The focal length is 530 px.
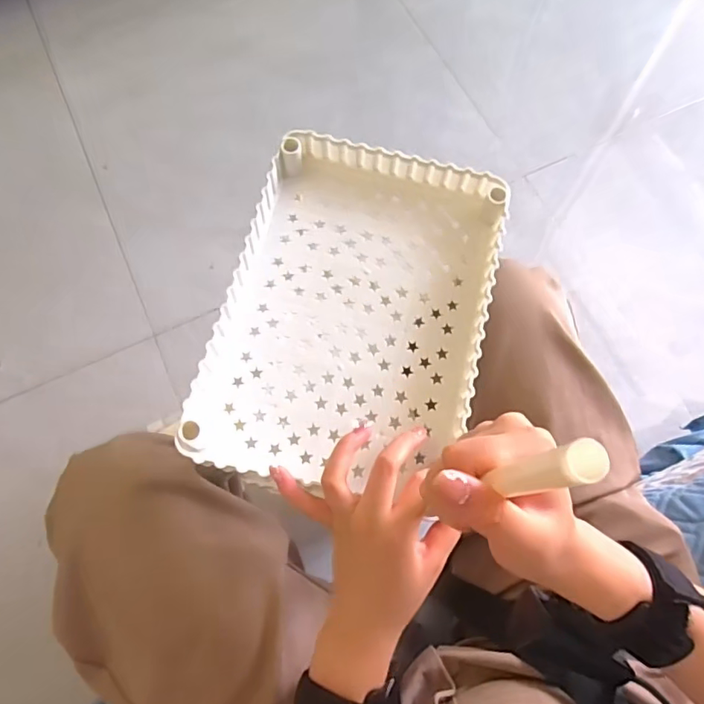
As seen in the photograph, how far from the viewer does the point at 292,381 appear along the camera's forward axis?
16.40 inches

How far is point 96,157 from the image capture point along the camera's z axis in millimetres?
1146

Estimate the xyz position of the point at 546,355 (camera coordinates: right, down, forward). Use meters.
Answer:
(0.160, 0.003, 0.435)

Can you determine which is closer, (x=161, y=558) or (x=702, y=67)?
(x=161, y=558)

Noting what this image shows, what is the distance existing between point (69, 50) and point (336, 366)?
144.8 centimetres

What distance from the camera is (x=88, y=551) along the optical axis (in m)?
0.399

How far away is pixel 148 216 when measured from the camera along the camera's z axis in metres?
1.106

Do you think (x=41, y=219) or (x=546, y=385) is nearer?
(x=546, y=385)

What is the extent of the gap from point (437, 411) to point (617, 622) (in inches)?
7.08

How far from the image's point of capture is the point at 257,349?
0.423m

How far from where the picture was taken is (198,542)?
41.9 cm

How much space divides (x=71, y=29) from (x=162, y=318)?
1.002 metres

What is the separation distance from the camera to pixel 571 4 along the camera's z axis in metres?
1.619

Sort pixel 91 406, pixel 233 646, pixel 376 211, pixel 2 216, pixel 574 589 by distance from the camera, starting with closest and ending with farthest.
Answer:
pixel 574 589
pixel 233 646
pixel 376 211
pixel 91 406
pixel 2 216

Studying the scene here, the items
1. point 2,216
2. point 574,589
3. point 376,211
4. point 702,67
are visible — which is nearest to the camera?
point 574,589

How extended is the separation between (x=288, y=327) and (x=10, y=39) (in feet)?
4.847

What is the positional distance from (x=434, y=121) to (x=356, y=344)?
87.2 centimetres

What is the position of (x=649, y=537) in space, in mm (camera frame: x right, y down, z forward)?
(229, 143, 409)

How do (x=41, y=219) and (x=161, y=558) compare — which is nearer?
(x=161, y=558)

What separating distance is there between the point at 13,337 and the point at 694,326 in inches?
56.19

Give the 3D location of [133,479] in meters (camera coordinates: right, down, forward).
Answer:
(-0.174, 0.102, 0.423)

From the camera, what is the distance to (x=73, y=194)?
1128mm

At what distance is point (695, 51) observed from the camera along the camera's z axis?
4.748 feet
